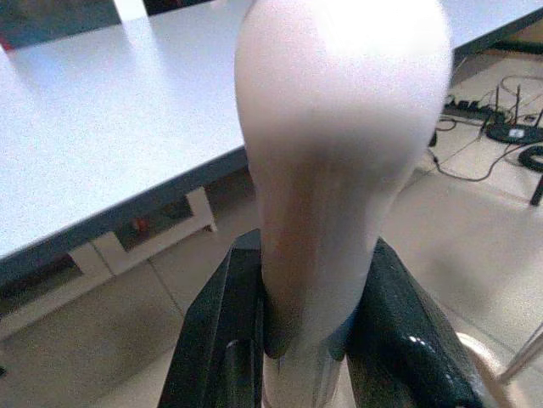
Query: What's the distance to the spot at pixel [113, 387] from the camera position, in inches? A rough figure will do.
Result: 32in
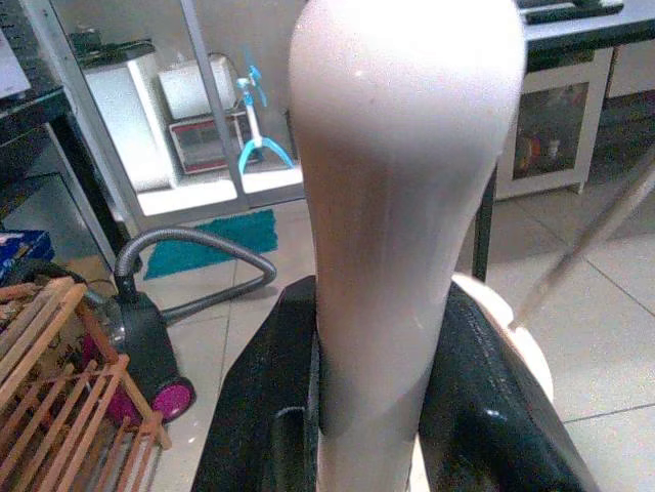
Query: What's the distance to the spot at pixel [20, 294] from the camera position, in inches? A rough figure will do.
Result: 27in
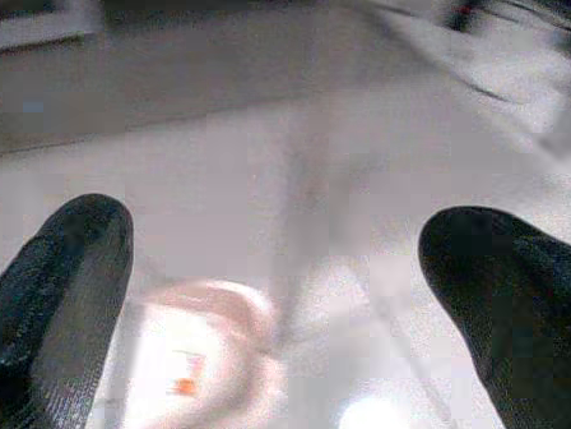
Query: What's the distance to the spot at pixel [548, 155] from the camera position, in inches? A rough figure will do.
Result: 41in
